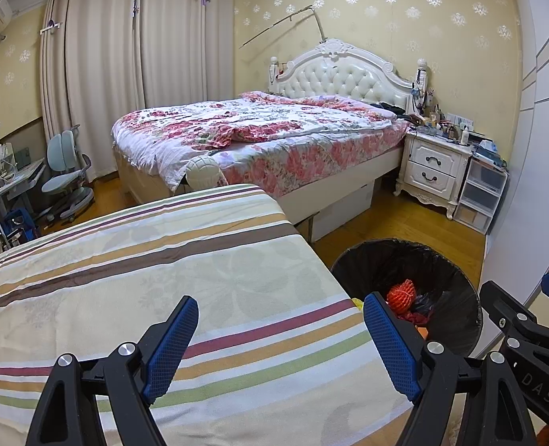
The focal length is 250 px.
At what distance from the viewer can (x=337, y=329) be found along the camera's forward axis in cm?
20.3

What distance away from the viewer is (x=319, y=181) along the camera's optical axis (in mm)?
1039

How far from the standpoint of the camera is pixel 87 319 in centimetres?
19.4

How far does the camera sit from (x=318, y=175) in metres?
1.014

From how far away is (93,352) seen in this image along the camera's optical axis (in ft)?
0.533

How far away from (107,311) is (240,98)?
8.691 ft

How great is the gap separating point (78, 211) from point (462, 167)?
3.144m

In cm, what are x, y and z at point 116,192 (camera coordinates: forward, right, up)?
(203.0, -155.3, 31.5)

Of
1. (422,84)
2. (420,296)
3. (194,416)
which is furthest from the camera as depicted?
(422,84)

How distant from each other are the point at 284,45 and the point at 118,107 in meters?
2.064

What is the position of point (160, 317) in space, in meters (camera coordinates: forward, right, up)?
(0.208, -0.113, -0.092)

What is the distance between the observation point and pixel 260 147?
78.2 cm

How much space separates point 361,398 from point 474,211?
6.172ft

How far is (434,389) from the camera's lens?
4.6 cm

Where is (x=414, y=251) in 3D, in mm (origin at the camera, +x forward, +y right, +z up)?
(406, 265, -51)

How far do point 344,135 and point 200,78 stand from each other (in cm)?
242.4

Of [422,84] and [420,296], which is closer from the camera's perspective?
[420,296]

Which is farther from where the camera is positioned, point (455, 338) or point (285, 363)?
point (455, 338)

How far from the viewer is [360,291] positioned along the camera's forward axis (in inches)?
16.26

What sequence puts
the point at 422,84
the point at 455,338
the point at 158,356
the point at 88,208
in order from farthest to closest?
1. the point at 88,208
2. the point at 422,84
3. the point at 455,338
4. the point at 158,356

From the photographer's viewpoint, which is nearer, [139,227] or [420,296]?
[139,227]

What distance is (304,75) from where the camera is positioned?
7.653 ft

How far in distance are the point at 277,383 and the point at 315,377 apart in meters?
0.030
